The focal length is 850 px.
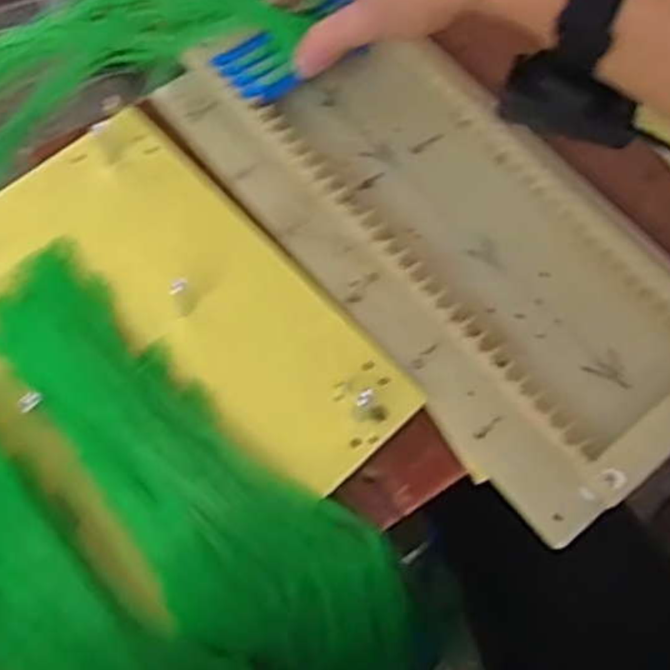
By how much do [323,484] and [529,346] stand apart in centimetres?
13.5

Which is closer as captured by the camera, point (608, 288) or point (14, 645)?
point (14, 645)

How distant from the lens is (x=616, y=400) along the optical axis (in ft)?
1.473

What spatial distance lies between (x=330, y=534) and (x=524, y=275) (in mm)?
183

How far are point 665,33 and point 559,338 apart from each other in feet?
0.534

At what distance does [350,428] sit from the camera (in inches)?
16.93

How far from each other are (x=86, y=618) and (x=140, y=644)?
2.7 cm

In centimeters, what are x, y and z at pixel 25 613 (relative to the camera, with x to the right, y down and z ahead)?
(-12.8, 11.5, 35.3)

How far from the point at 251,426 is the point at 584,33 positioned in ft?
0.814

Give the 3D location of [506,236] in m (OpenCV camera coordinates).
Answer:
(0.098, -0.056, 0.485)

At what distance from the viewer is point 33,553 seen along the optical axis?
359mm

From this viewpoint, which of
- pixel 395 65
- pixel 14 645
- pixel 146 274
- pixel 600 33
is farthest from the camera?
pixel 395 65

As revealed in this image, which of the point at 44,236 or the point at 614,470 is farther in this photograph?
the point at 44,236

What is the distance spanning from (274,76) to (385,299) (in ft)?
0.486

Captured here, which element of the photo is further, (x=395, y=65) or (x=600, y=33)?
(x=395, y=65)

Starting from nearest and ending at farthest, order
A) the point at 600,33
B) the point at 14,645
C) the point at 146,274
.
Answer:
the point at 14,645 → the point at 600,33 → the point at 146,274

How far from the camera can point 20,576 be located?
354 mm

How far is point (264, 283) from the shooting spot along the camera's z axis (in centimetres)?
45.1

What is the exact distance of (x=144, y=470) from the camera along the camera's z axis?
37.7 centimetres

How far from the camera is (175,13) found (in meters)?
0.476

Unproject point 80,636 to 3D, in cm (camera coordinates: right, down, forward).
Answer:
(-10.6, 12.5, 35.8)

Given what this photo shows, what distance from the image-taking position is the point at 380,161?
498 mm

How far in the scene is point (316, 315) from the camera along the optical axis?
44.9 centimetres
